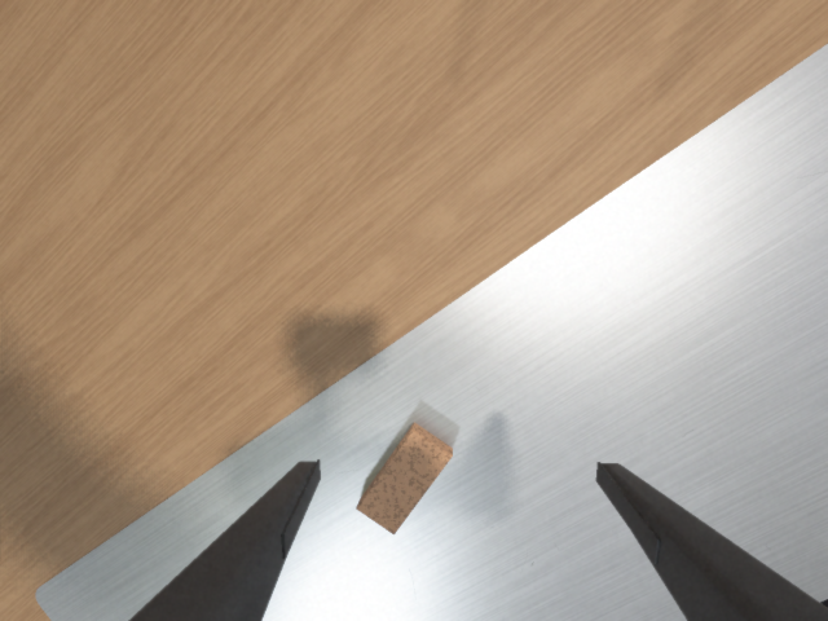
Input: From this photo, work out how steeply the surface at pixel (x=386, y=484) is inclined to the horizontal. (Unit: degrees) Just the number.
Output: 0
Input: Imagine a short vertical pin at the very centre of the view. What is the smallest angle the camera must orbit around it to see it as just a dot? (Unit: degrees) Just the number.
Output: 10
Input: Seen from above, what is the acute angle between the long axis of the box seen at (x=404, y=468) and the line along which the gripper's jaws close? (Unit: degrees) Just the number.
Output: 56
